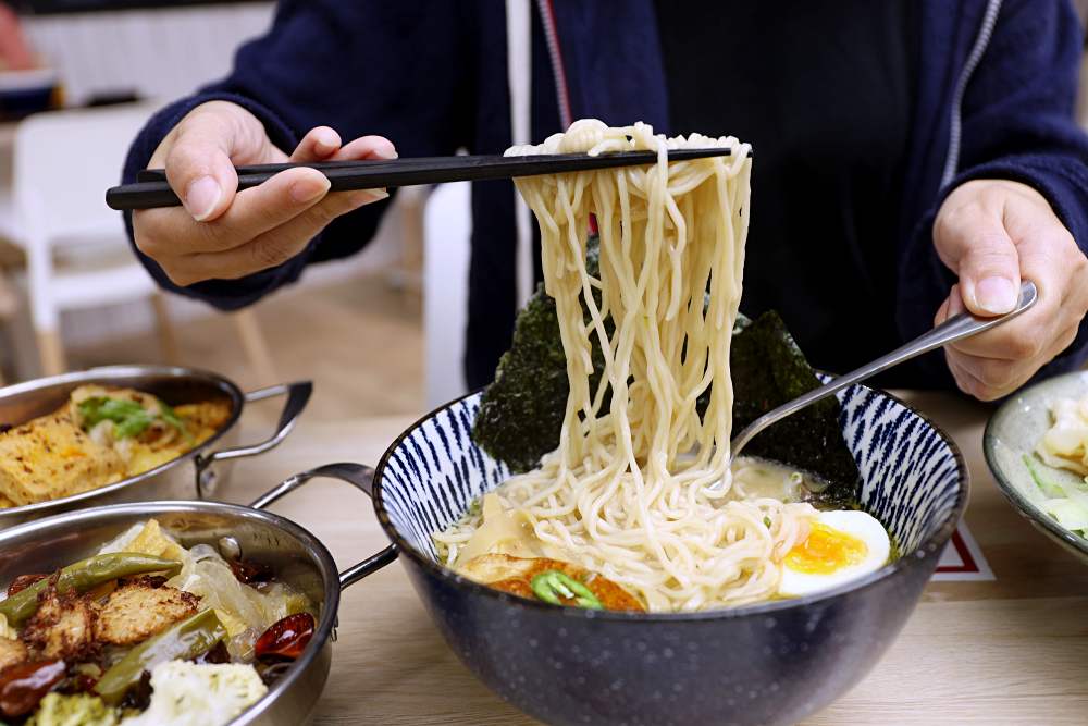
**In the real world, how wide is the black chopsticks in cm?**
0.7 cm

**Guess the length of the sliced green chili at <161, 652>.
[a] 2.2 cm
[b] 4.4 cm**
[b]

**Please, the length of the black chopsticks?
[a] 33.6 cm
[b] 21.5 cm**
[b]

